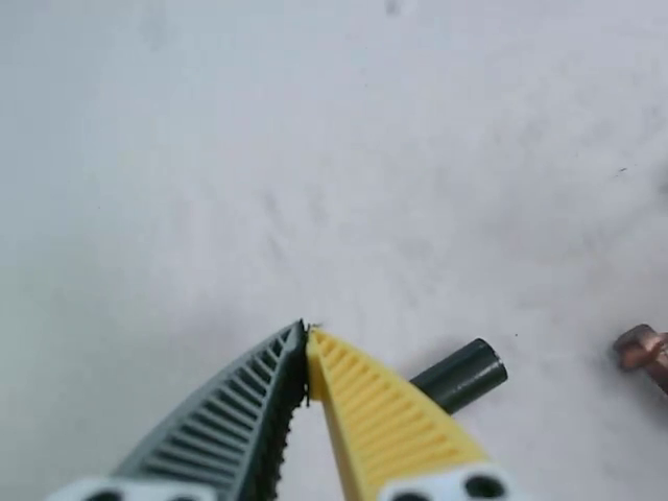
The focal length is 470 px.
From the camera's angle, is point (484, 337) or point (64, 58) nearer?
point (484, 337)

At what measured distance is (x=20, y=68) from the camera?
0.907 ft

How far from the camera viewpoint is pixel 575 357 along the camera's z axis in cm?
17.0

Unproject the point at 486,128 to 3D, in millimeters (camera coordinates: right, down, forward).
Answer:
(66, -54, 206)

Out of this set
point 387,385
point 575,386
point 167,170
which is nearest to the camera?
point 387,385

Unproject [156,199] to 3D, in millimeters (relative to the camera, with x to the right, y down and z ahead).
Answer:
(-85, -25, 223)

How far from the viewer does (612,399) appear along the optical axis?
0.16 m

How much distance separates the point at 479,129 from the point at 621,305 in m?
0.09

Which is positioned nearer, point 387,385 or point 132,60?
point 387,385

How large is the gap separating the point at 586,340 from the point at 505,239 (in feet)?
0.15

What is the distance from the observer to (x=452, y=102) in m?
0.21

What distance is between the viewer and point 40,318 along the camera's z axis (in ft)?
0.69

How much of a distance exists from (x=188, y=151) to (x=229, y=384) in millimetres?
154

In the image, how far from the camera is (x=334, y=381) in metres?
0.11

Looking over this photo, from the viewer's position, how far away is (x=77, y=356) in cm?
20.2

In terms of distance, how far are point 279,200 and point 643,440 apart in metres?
0.16

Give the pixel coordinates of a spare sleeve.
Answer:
(463,375)

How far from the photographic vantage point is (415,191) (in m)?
0.20
